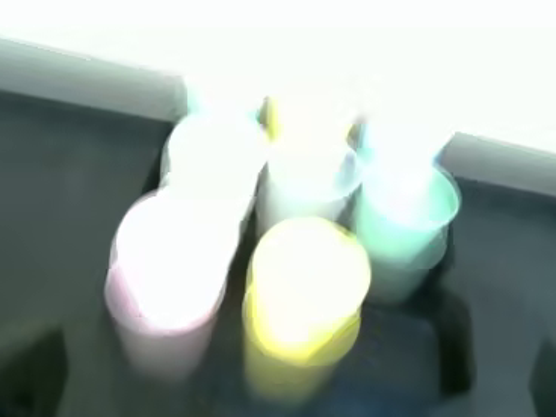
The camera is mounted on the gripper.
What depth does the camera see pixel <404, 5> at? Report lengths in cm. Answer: 41.0
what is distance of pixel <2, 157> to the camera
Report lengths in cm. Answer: 49.4
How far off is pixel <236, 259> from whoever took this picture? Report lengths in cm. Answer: 44.7
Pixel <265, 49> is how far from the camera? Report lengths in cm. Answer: 44.6
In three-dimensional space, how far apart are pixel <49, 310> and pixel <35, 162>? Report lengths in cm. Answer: 18.6
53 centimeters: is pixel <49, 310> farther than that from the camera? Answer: no
